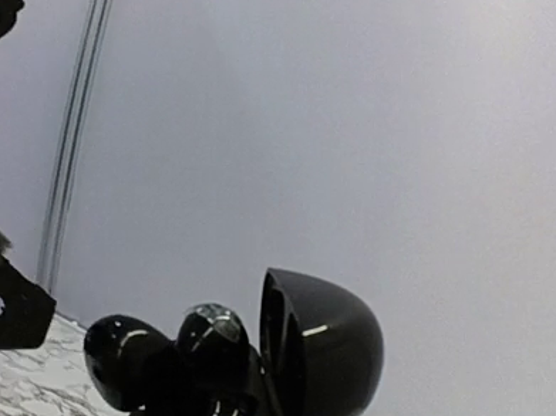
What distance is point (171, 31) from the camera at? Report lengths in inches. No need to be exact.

32 inches.

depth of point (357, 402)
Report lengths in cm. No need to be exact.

7 centimetres.

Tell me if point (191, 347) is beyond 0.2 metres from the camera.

No.

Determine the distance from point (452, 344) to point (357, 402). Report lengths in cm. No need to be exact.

60 centimetres.

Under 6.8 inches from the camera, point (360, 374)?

Yes.

